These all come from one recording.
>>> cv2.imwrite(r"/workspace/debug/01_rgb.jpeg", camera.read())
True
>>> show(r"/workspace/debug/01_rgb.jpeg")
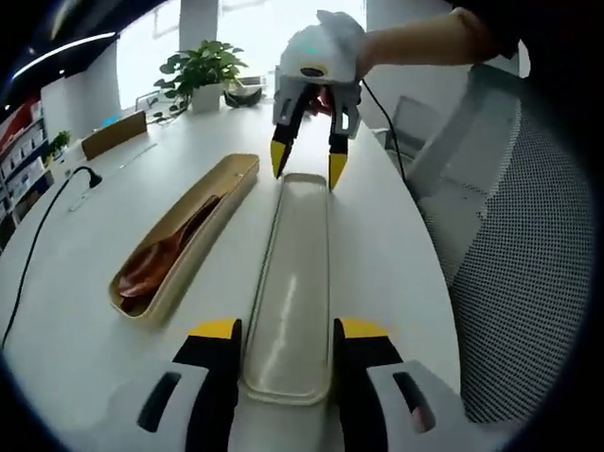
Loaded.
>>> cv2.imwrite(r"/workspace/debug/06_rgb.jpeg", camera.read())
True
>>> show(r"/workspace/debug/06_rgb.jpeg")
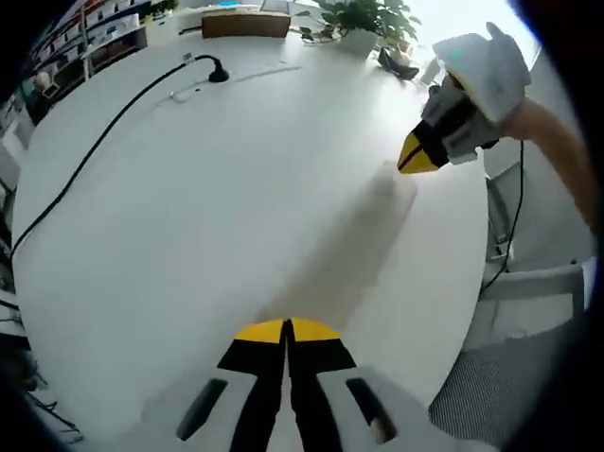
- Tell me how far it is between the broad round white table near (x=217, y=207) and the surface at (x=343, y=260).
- 5.2 inches or so.
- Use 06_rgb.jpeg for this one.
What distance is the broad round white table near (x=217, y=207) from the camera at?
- The camera is 7.1 inches from the broad round white table near (x=217, y=207).
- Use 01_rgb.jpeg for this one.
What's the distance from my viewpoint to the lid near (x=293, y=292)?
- Maybe 5.1 inches.
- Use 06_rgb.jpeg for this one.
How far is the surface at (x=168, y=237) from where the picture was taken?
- It's 6.2 inches away.
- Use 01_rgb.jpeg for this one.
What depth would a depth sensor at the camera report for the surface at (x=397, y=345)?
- The depth is 4.3 inches.
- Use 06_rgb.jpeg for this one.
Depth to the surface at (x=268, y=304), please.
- Roughly 6.2 inches.
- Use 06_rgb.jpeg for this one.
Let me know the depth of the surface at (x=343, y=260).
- The depth is 7.6 inches.
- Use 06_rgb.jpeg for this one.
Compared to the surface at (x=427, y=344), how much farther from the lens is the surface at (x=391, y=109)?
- Roughly 7.6 inches.
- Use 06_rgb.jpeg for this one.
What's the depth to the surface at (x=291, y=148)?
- The camera is 9.2 inches from the surface at (x=291, y=148).
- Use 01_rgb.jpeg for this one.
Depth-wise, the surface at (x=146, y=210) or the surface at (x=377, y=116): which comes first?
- The surface at (x=146, y=210) is closest.
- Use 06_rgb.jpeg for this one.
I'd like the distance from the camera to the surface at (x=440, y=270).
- Roughly 8.8 inches.
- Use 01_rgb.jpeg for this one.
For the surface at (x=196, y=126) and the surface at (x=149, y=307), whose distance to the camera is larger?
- That's the surface at (x=196, y=126).
